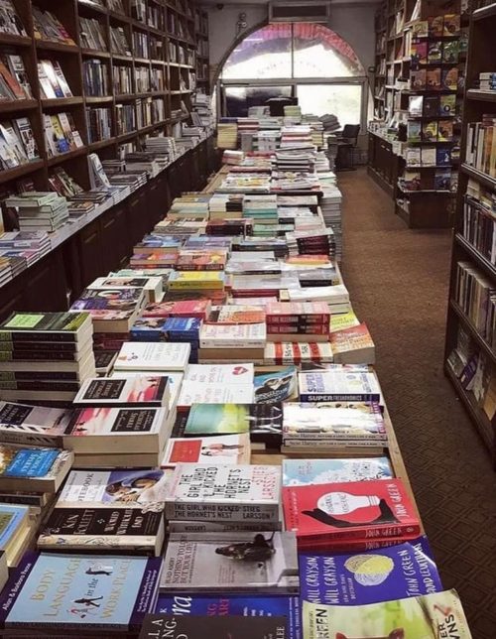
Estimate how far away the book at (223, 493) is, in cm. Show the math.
Opposite edges: (166, 495), (281, 498)
Real size ~ 24.1 cm
Size in pixels = sqrt((281 - 166)**2 + (498 - 495)**2) = 115 px
Focal length ~ 680 px
Distance = focal length * real size / size in pixels = 680 * 24.1 / 115 = 142.5 cm
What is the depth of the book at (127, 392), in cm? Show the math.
Opposite edges: (77, 393), (170, 392)
Real size ~ 24.5 cm
Size in pixels = sqrt((170 - 77)**2 + (393 - 392)**2) = 93 px
Distance = focal length * real size / size in pixels = 680 * 24.5 / 93 = 179.1 cm
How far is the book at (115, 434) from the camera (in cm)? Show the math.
Opposite edges: (64, 434), (168, 432)
Real size ~ 25.2 cm
Size in pixels = sqrt((168 - 64)**2 + (434 - 432)**2) = 104 px
Distance = focal length * real size / size in pixels = 680 * 25.2 / 104 = 164.8 cm
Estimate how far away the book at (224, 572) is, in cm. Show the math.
Opposite edges: (162, 561), (297, 561)
Real size ~ 26.3 cm
Size in pixels = 297 - 162 = 135 px
Distance = focal length * real size / size in pixels = 680 * 26.3 / 135 = 132.5 cm
